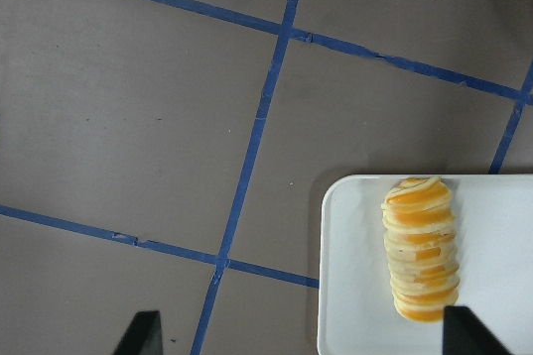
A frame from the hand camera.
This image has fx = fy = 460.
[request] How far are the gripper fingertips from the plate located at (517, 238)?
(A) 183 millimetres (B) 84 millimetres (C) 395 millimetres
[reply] (C)
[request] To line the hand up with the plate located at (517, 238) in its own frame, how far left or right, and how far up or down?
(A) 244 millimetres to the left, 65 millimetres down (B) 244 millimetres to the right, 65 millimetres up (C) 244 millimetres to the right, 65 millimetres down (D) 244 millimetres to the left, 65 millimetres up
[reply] (C)
